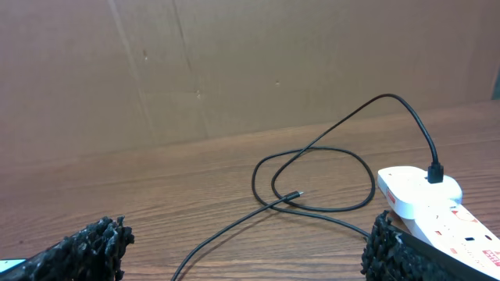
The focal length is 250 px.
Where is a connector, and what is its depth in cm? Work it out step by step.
Pixel: (436, 168)
Edge pixels: (435, 162), (435, 183)
Size in pixels = 183 − 162 = 21 px
Actual size ≈ 2.3 cm
Depth = focal length × actual size ÷ size in pixels = 250 × 2.3 ÷ 21 = 27.4 cm
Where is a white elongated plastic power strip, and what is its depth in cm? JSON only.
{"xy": [440, 222], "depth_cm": 26.4}
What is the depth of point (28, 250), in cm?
38.6
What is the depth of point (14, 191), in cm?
58.2
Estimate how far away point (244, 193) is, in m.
0.414
